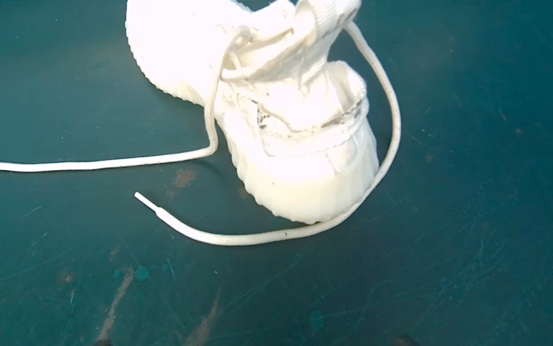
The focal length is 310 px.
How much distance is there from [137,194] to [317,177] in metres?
0.116

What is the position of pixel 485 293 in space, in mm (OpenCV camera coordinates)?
(102, 56, 164)

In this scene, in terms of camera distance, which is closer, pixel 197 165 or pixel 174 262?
pixel 174 262

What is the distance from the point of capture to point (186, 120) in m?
0.221

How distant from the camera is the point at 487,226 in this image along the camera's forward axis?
180 mm

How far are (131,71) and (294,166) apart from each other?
0.584 feet

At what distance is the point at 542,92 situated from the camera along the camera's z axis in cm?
22.5

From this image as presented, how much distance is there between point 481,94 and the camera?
0.226 m

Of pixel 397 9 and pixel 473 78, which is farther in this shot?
pixel 397 9

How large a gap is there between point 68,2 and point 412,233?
365mm

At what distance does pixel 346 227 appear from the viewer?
181 mm

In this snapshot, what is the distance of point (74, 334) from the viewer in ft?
0.502

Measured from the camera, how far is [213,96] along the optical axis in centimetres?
16.0

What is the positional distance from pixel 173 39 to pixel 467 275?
215mm

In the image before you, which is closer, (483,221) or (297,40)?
(297,40)

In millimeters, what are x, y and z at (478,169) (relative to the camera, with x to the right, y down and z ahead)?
(119, -2, 198)

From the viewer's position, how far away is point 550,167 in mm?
198

